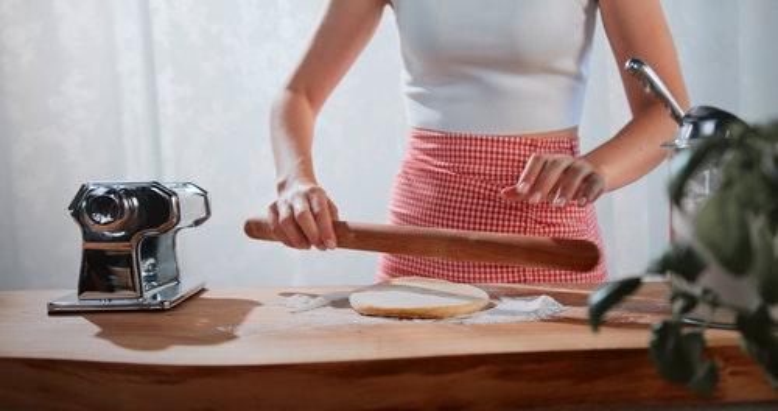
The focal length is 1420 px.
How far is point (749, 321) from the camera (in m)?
1.120
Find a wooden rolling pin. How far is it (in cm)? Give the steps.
Pixel: (453, 243)
Endpoints: (245, 228), (596, 256)
Size in pixels = sqrt((596 - 245)**2 + (256 - 228)**2) = 352 px
True size ~ 47.1 cm
Depth = focal length * true size / size in pixels = 1420 * 47.1 / 352 = 190.0 cm
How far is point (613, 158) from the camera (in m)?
2.173
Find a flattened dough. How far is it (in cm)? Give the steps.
Pixel: (417, 298)
Endpoints: (349, 299), (487, 298)
Size in pixels = sqrt((487 - 349)**2 + (299 - 298)**2) = 138 px
True size ~ 18.3 cm
Depth = focal length * true size / size in pixels = 1420 * 18.3 / 138 = 188.3 cm
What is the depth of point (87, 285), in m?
1.947
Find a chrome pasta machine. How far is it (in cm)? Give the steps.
Pixel: (133, 245)
Endpoints: (91, 310), (173, 182)
Size in pixels = sqrt((173 - 91)**2 + (310 - 182)**2) = 152 px
True size ~ 20.8 cm
Depth = focal length * true size / size in pixels = 1420 * 20.8 / 152 = 194.3 cm
